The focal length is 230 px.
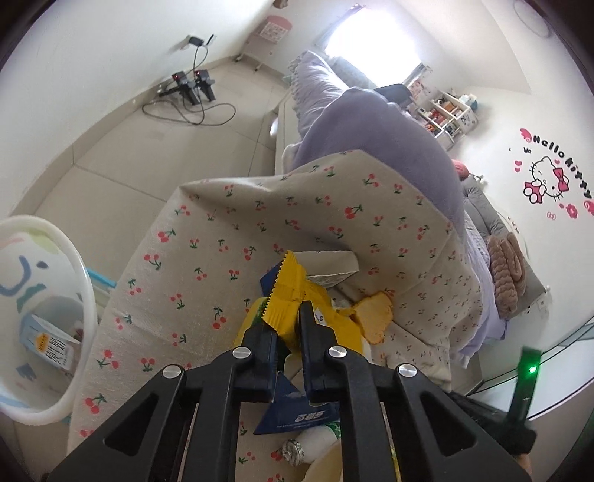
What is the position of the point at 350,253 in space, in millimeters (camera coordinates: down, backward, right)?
(4, -235, 63)

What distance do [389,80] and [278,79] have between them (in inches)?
59.24

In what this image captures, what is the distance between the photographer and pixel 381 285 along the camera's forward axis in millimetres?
266

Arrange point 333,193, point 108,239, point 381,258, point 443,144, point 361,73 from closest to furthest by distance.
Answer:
1. point 333,193
2. point 381,258
3. point 108,239
4. point 361,73
5. point 443,144

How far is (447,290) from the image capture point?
26.4 centimetres

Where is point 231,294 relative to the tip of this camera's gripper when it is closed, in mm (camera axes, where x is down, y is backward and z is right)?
(5, -67, -53)

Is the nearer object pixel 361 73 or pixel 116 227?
pixel 116 227

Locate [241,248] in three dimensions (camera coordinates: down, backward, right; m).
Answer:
(-0.001, -0.231, -0.051)

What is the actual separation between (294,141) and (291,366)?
81.6cm

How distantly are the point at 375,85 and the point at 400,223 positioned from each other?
270.7 centimetres

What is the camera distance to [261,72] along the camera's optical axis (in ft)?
6.63

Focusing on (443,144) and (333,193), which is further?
(443,144)

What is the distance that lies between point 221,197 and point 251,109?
1318mm

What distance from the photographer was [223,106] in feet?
3.42

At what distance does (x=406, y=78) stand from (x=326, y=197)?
11.107ft

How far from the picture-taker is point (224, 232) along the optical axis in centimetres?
22.7

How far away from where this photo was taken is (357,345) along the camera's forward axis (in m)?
0.15

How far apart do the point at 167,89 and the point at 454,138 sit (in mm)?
3121

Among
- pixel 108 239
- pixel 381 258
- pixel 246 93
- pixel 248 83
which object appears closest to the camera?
pixel 381 258

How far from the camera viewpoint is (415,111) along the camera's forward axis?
248.4 cm

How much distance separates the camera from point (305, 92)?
2.361 feet

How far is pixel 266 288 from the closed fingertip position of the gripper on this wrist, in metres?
0.09

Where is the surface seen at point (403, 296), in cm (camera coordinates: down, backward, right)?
(6.0, -26.3, 14.5)

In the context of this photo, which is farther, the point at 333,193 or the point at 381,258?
the point at 381,258

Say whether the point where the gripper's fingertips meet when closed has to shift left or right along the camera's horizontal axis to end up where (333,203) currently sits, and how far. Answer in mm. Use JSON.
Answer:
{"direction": "right", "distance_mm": 40}

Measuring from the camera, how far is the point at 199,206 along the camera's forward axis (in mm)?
224

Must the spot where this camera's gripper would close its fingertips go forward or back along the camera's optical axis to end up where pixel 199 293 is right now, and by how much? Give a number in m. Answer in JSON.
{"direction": "forward", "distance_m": 0.049}
